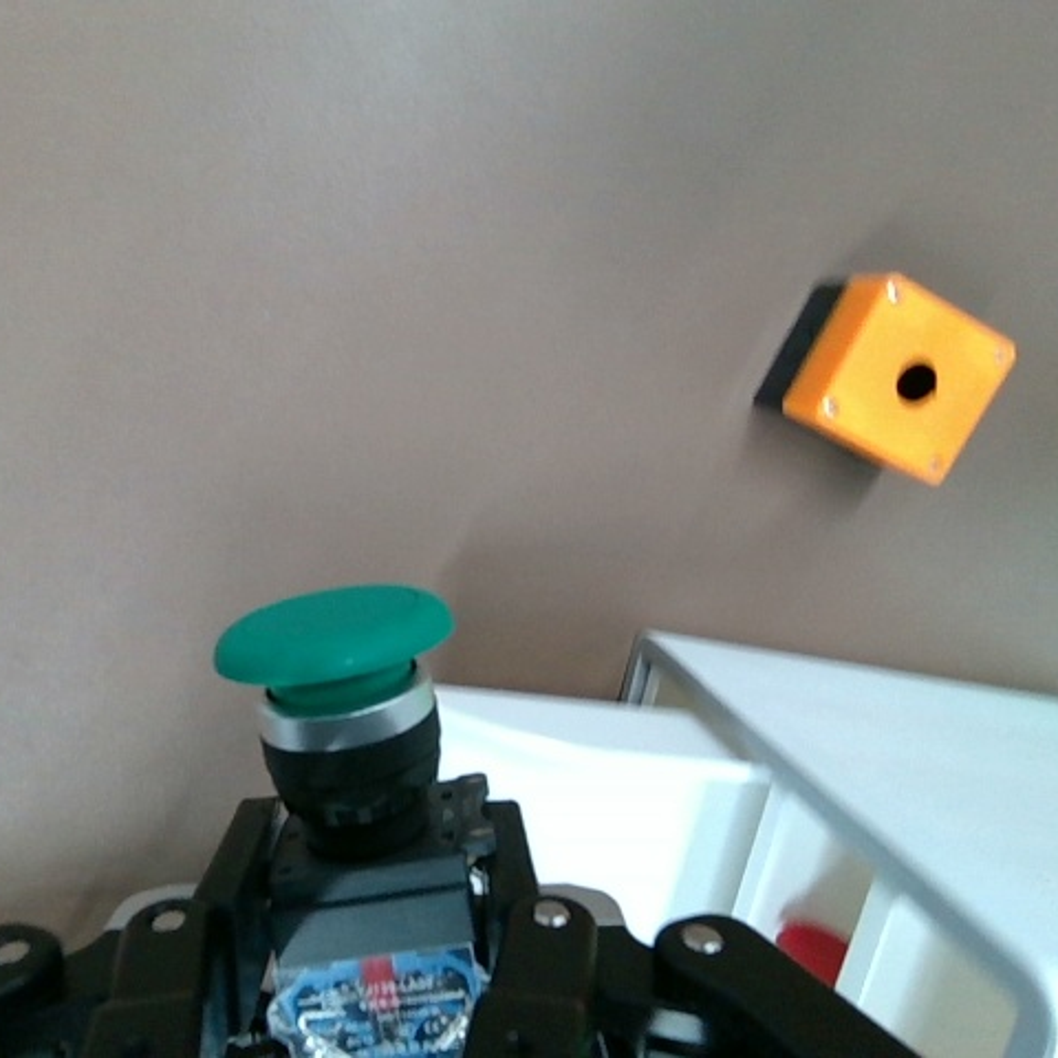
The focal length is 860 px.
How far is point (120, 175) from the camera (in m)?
0.392
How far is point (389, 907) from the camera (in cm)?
13.2
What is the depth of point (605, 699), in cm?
49.3
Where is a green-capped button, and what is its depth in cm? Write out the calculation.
Pixel: (333, 651)
Edge pixels: (221, 674), (452, 628)
Span in pixels = sqrt((452 - 221)**2 + (674 - 628)**2) = 236 px
Physical span ~ 3.8 cm
Depth = focal length * physical span / span in pixels = 860 * 3.8 / 236 = 13.8 cm
